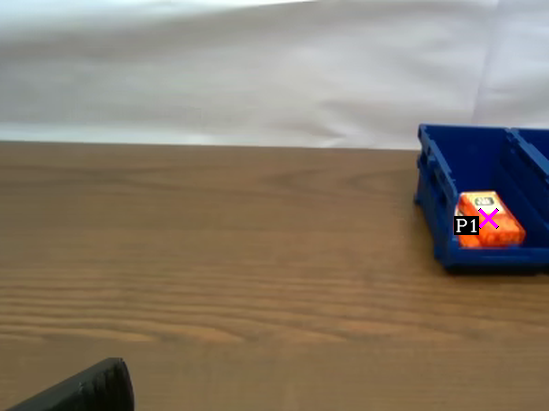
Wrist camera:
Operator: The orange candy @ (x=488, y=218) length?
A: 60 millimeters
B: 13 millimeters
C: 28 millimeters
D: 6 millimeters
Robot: A
